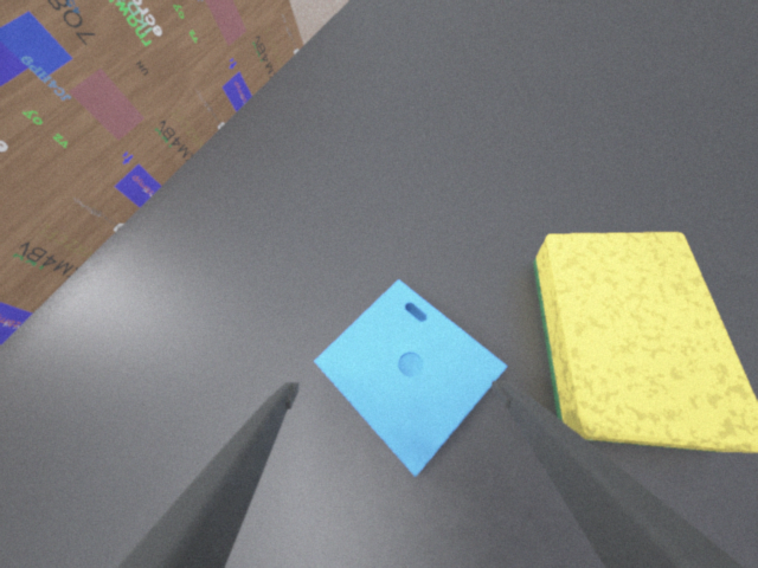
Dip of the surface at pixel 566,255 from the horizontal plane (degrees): 0
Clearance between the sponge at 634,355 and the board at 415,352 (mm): 25
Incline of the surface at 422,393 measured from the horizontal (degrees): 0
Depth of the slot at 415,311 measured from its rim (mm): 12
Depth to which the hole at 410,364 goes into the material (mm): 4
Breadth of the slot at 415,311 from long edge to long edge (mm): 6
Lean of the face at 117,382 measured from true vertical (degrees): 90
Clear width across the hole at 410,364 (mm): 14
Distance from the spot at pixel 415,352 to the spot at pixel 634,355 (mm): 103
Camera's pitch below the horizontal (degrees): 61
